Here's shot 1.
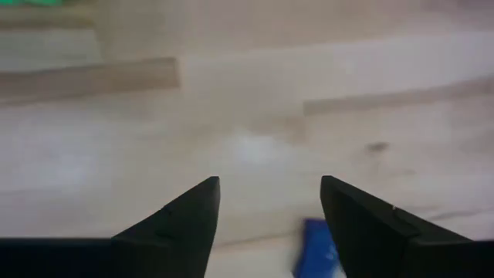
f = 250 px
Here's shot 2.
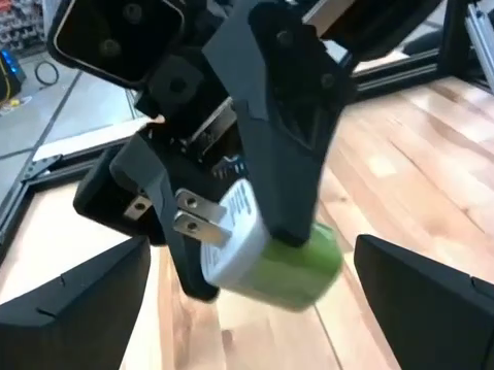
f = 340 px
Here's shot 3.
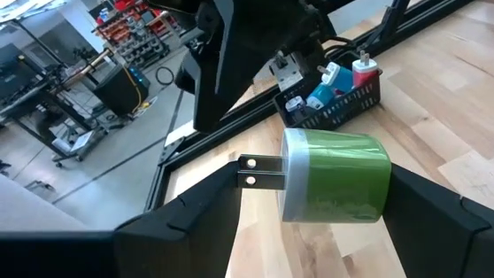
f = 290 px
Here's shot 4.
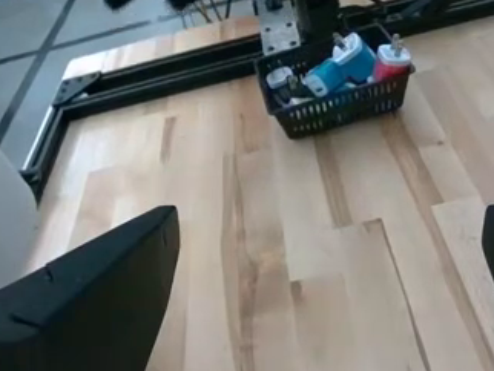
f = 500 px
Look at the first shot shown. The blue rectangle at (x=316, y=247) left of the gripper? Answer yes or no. No
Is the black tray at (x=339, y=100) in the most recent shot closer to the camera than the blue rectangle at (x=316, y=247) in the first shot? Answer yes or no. No
